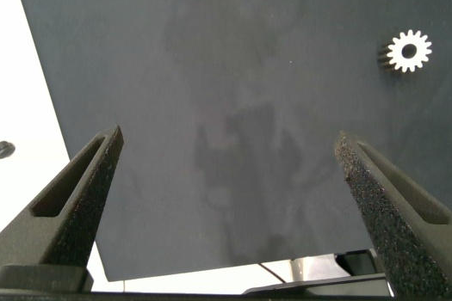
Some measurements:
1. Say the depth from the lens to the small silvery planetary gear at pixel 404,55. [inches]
11.8 in
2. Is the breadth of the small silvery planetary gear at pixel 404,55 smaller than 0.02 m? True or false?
false
